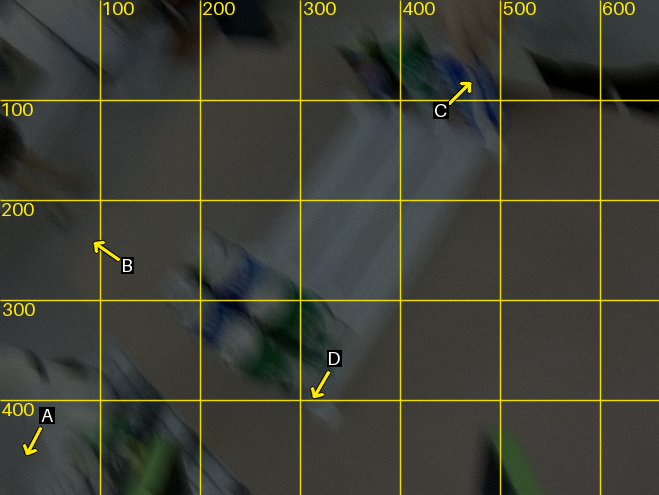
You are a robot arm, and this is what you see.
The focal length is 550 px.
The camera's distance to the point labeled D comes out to 58 cm.
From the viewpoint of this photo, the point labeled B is 102 cm away.
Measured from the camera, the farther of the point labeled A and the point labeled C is the point labeled A.
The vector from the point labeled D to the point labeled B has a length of 65 cm.
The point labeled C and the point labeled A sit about 275 cm from each other.
